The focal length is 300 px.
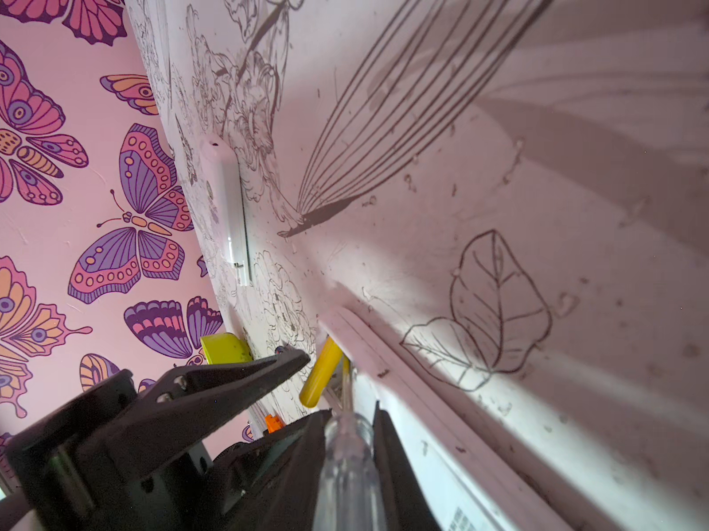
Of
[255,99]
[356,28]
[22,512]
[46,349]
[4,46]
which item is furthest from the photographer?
[46,349]

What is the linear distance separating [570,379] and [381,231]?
0.071 meters

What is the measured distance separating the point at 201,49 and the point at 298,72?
0.479ft

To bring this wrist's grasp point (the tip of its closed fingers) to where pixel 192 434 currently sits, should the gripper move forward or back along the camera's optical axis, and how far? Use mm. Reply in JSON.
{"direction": "forward", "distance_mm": 27}

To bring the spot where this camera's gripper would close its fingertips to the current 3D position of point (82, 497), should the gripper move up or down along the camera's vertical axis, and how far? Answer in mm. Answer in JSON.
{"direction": "down", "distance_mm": 31}

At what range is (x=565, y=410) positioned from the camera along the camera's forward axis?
0.262ft

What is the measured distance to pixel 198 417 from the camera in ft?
0.407

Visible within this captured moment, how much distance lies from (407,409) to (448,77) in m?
0.102

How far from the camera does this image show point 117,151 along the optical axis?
49.3cm

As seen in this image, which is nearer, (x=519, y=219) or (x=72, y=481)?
(x=519, y=219)

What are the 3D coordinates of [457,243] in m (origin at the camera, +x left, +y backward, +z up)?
(-0.031, -0.090, 0.006)

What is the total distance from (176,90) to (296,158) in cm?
26.9

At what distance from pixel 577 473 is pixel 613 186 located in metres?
0.071

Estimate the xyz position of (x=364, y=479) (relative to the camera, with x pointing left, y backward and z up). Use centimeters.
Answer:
(-0.2, -6.8, -4.5)

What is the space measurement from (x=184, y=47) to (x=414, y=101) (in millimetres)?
267

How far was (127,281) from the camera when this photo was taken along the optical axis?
0.533 metres

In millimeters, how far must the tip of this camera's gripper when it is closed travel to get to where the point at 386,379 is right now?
32

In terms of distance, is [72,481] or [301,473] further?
[72,481]

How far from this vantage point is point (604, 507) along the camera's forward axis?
0.262 ft

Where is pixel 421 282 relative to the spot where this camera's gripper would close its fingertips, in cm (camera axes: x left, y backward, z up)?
(-2.7, -1.2, 4.3)

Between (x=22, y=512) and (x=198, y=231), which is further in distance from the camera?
(x=198, y=231)

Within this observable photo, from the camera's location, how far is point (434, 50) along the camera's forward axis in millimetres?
77

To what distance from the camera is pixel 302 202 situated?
0.163 metres

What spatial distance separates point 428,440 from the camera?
0.106 m

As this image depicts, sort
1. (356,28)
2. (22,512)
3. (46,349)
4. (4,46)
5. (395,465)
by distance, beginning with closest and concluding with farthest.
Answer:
(395,465) → (356,28) → (22,512) → (4,46) → (46,349)

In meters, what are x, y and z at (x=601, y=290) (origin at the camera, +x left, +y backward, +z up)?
(-0.052, -0.065, -0.005)

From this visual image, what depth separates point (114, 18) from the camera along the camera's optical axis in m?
0.462
